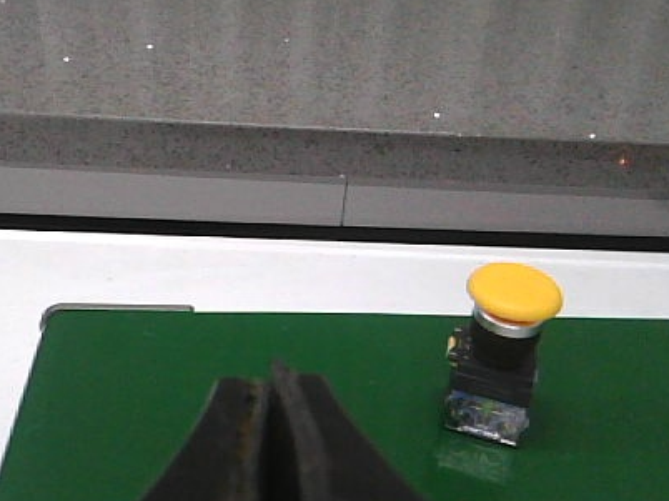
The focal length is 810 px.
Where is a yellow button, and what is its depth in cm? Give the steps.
Location: (513, 292)
Endpoints: (470, 292), (561, 292)
Size in the image = 561 - 470 = 91 px
Physical size ≈ 3.7 cm
Distance = focal length * physical size / size in the image = 810 * 3.7 / 91 = 32.9 cm
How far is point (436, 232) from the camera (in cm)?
63.6
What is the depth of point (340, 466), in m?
0.090
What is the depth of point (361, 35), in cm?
76.5
